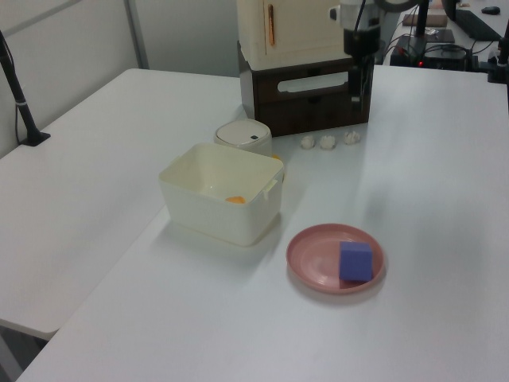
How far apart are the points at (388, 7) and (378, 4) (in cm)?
1.9
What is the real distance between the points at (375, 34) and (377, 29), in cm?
1.9
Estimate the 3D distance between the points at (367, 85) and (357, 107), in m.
0.099
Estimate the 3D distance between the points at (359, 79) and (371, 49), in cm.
6.7
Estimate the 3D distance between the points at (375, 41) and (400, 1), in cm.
16.2
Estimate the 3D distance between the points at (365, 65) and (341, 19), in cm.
10.9
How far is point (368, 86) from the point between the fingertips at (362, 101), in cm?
4.7
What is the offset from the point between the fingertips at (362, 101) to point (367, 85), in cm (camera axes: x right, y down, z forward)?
1.7, -4.0, 1.9
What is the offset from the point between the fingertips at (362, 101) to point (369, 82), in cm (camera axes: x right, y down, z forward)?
1.9, -4.6, 1.4
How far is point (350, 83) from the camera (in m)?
1.000
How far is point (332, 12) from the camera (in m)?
1.022
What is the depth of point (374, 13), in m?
0.945
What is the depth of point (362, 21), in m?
0.949
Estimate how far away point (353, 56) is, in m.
1.001
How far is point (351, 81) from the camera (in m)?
0.997
